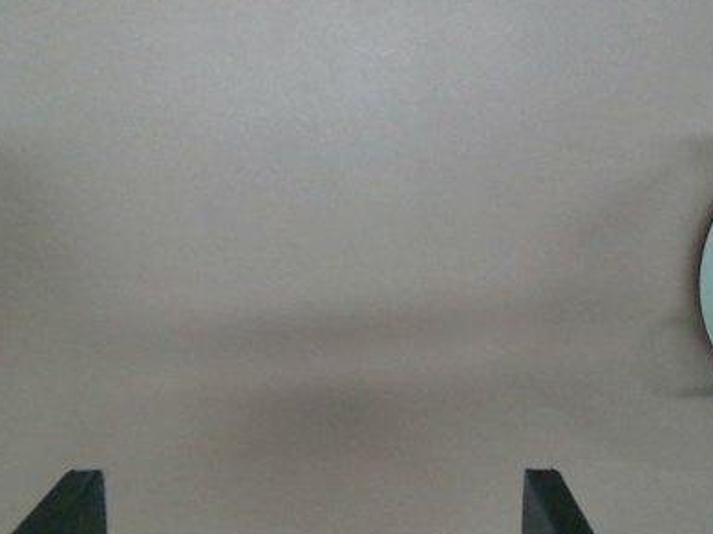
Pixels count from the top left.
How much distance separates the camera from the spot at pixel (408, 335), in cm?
60.4 cm
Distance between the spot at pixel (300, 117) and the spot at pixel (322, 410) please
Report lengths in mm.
248 mm
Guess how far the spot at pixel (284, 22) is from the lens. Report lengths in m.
0.554 m
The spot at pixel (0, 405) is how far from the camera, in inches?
24.4 in
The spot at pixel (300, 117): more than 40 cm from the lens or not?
Yes
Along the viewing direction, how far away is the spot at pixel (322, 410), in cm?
61.7 cm
